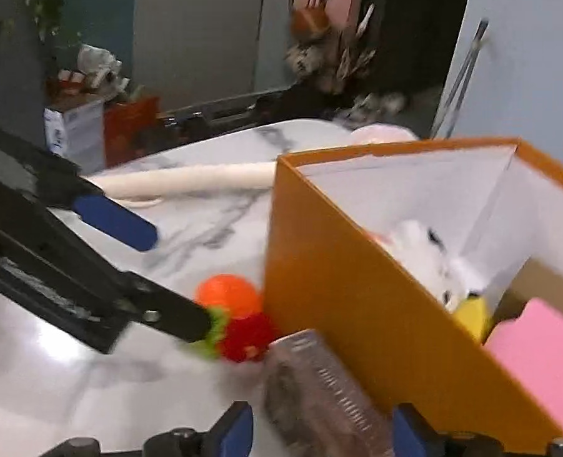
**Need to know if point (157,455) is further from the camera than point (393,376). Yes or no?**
No

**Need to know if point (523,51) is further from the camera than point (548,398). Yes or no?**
Yes

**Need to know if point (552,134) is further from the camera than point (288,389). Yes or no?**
Yes

